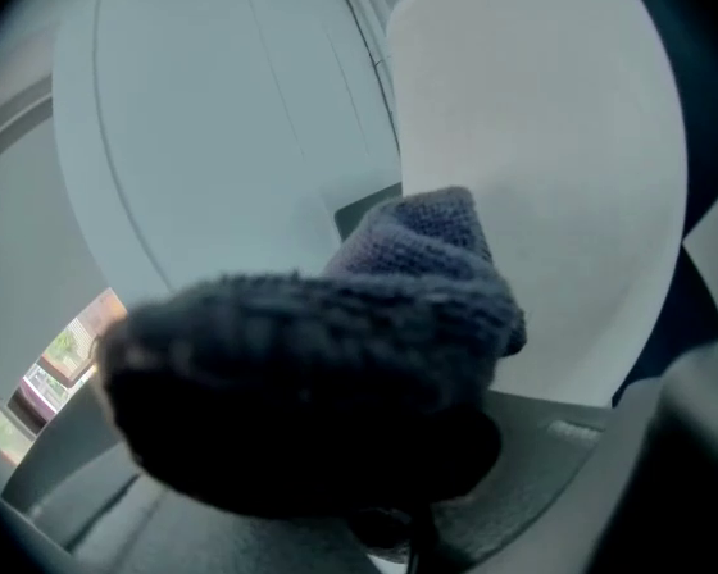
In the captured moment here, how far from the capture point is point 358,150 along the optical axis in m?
0.64

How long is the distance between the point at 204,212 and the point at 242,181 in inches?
4.68

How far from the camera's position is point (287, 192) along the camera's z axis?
49.1cm

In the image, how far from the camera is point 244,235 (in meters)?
0.43

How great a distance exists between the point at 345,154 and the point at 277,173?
0.931 ft

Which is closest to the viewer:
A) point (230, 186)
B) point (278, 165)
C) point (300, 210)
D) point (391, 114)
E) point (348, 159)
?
point (230, 186)

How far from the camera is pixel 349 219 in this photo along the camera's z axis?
0.48 m

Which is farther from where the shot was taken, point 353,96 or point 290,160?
point 353,96

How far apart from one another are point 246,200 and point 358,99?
633 millimetres

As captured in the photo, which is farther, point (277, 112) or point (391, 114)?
point (391, 114)

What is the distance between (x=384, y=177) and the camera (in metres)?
0.77

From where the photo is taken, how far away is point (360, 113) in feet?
2.00

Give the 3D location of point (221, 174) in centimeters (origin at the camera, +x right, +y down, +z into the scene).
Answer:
(-32.3, -25.2, 35.7)

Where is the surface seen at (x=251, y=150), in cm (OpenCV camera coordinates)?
(-27.6, -33.8, 39.1)

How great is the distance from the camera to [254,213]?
0.44 metres

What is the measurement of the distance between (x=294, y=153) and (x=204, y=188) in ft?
0.88

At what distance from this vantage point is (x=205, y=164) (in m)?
0.33
